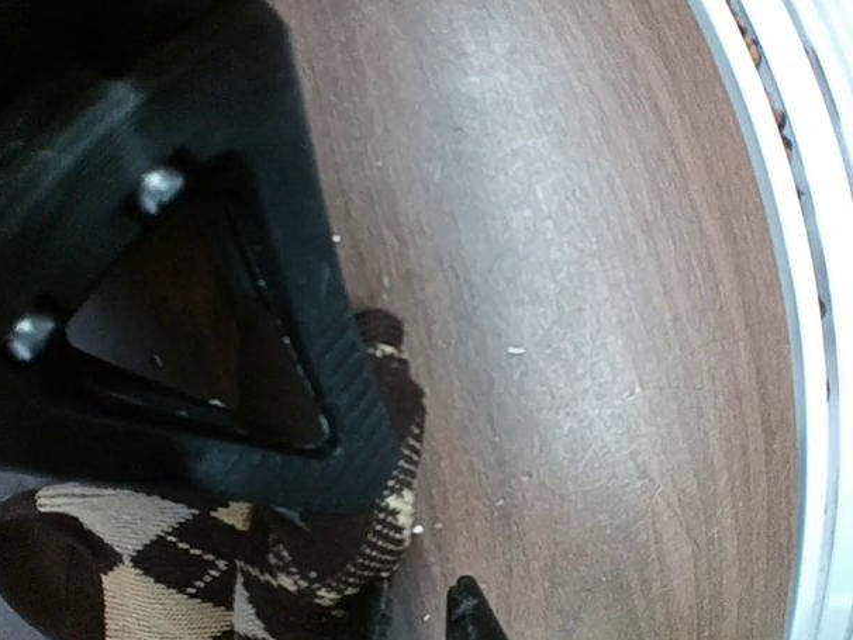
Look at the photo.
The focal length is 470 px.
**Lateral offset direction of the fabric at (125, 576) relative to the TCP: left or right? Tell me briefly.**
Left, that's it.

